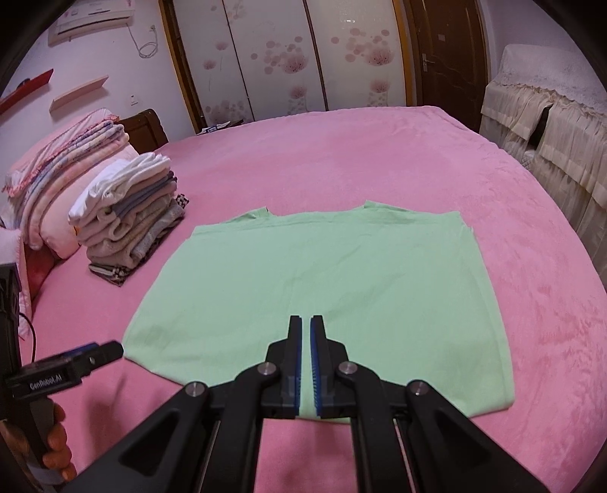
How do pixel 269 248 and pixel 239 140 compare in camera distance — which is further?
pixel 239 140

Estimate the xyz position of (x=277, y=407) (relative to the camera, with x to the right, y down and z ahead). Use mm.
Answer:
(-9, 50, 65)

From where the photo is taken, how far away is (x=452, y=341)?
0.602 feet

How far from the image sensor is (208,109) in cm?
195.4

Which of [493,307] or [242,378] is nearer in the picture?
[242,378]

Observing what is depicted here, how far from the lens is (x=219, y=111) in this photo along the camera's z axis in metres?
1.949

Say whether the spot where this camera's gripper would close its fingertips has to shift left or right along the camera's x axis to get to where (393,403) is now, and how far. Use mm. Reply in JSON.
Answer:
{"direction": "right", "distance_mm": 29}

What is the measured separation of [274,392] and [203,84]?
271.3 cm

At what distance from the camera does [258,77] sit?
1623 mm

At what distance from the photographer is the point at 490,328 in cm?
17.5

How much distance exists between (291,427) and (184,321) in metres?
0.202

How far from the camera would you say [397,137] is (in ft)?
2.145

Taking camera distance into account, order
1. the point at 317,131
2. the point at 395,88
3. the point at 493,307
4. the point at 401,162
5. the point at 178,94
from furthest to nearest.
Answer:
the point at 178,94 > the point at 395,88 > the point at 317,131 > the point at 401,162 > the point at 493,307

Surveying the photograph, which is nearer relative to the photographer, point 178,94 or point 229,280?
point 229,280

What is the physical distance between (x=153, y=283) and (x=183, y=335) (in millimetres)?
139

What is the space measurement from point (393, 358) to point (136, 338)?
34.0cm

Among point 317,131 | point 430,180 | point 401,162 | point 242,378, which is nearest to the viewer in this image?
point 242,378

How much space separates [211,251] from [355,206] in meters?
0.265

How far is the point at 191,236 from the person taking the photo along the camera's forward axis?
0.419 meters

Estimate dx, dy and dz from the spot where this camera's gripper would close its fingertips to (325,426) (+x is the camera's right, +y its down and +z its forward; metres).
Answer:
(0.017, 0.109, 0.033)

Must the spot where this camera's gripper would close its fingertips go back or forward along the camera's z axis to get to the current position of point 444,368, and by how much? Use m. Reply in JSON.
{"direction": "forward", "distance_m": 0.038}

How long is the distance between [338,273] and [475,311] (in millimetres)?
173

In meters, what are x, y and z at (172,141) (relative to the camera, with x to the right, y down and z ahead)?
(-1.312, -1.175, 1.816)

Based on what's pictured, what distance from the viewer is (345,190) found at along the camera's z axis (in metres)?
0.445

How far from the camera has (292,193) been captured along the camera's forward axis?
474 millimetres

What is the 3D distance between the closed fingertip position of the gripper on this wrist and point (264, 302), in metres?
0.156

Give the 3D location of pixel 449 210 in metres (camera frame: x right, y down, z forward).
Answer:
(0.255, -0.085, 0.341)
